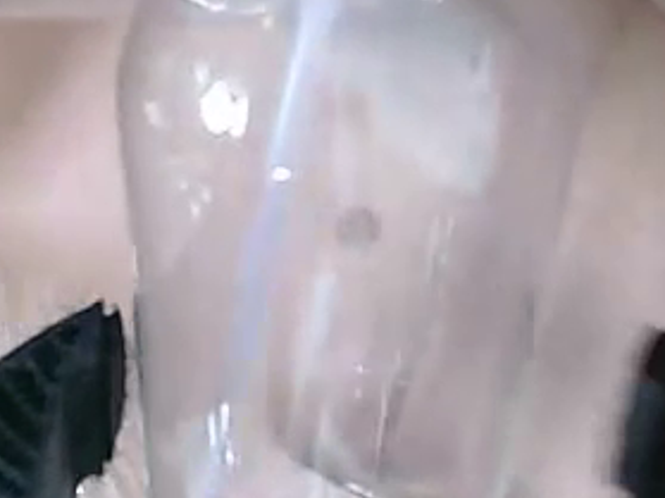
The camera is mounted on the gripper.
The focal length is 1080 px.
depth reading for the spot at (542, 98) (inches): 5.5
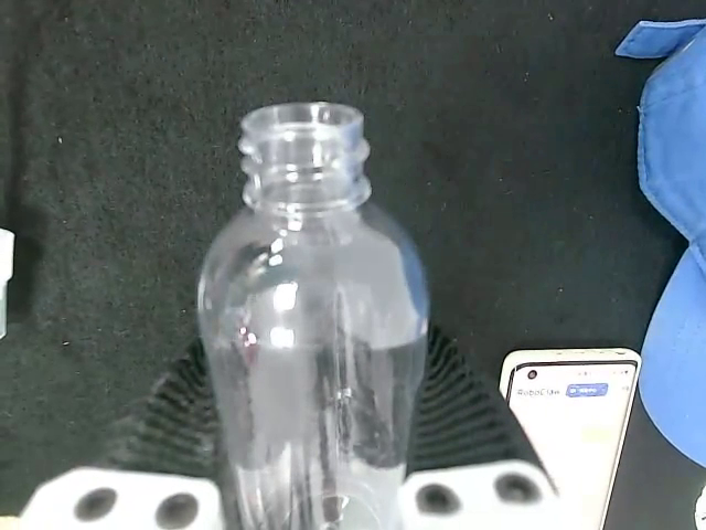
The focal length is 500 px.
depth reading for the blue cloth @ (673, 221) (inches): 8.5
